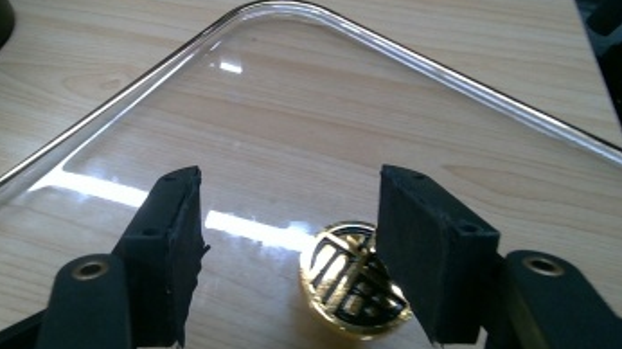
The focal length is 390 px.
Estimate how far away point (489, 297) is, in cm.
7.0
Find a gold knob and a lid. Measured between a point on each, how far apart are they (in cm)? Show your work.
Gold knob: pixel (344, 286), depth: about 12.2 cm
Lid: pixel (308, 103), depth: about 18.5 cm
Gap across the image: about 6.8 cm
Depth gap = 18.5 - 12.2 = 6.3 cm
Total distance = sqrt(gap across the image^2 + depth gap^2) = sqrt(6.8^2 + 6.3^2) = 9.3 cm
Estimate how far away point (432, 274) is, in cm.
7.5
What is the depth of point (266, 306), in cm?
13.2
